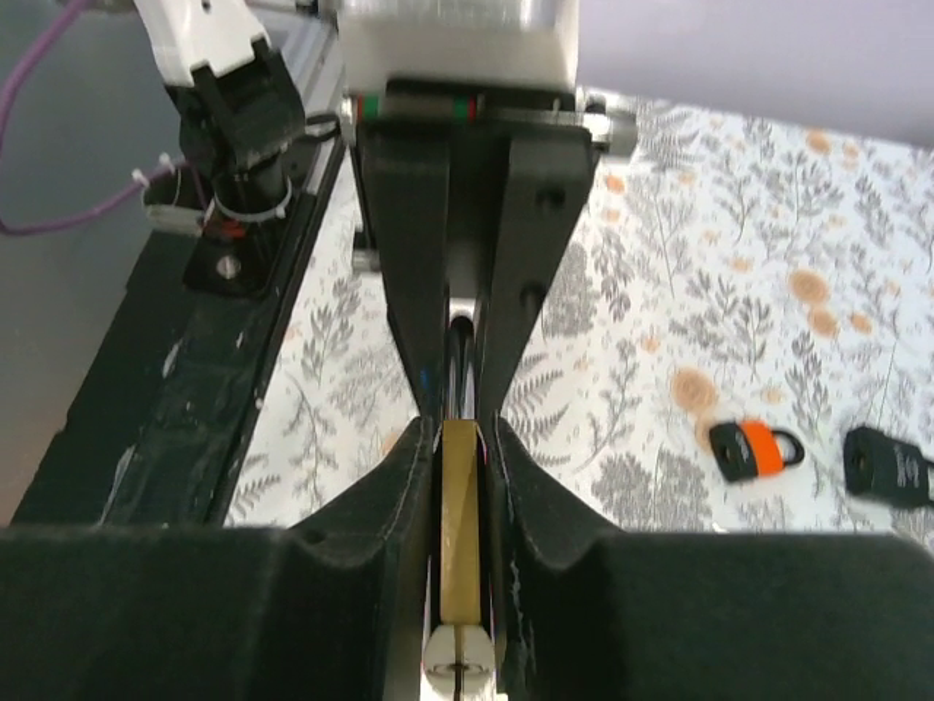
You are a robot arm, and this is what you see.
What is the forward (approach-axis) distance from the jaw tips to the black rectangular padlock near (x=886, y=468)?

5.1 in

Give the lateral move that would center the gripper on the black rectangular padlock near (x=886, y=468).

right 12.4 in

